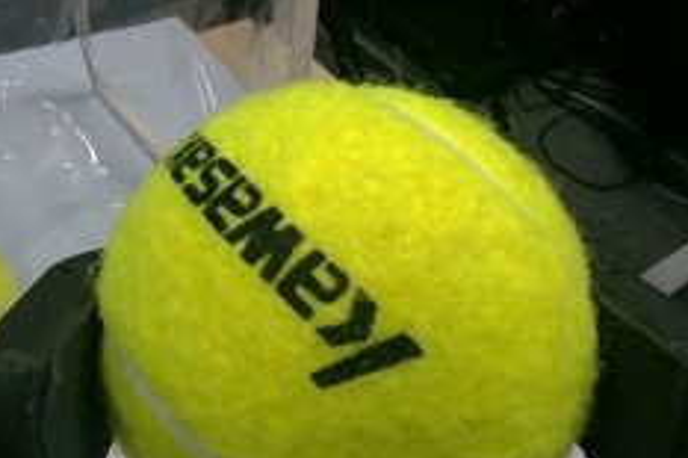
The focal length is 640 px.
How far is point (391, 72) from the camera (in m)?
1.699
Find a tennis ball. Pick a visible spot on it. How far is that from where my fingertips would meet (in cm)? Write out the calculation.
Where the fingertips would meet: pixel (330, 290), depth ≈ 11.2 cm
Tennis ball: pixel (352, 361), depth ≈ 6.6 cm
Forward = object depth - fingertip depth = 6.6 - 11.2 = -4.6 cm
Right of the fingertips ≈ -0.1 cm
Down from the fingertips ≈ 0.5 cm
Total distance = √(forward² + right² + down²) = √((-4.6)² + (-0.1)² + 0.5²) = 4.6 cm
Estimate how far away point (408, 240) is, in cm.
6.6
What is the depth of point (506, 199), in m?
0.070
